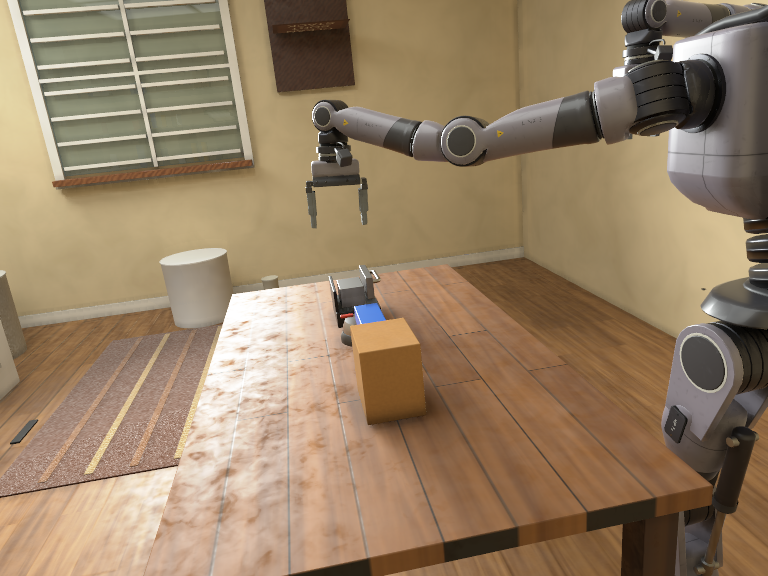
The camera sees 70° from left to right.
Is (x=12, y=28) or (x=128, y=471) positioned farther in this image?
(x=12, y=28)

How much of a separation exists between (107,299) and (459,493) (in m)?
4.07

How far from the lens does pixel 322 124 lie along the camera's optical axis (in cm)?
107.4

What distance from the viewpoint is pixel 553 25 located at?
360.6 centimetres

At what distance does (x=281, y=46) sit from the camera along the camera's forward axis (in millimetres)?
3848

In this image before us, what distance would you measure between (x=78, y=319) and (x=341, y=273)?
2001mm

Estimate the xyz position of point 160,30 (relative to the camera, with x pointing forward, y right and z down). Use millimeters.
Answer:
(3692, -1492, -1719)

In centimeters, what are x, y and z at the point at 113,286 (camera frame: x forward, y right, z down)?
(414.1, -202.6, -1.1)

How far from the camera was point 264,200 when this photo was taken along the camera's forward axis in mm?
4157

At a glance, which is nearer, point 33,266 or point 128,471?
point 128,471

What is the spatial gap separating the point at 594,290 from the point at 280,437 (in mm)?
3086

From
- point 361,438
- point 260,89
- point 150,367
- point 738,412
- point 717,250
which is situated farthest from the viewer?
point 260,89

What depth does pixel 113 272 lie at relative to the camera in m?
4.11

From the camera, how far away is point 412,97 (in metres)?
4.13

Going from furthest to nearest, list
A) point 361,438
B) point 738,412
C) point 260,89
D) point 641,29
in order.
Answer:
point 260,89
point 641,29
point 738,412
point 361,438

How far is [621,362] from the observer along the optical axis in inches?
103.89

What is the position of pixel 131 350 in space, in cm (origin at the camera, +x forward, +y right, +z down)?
(339.8, -155.2, 38.4)

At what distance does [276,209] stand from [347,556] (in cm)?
374.4

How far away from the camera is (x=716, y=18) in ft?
3.45

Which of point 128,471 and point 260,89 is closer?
point 128,471

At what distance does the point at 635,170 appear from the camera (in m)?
2.97

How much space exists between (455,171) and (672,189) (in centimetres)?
190.1

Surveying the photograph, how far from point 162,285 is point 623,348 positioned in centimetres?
323.4
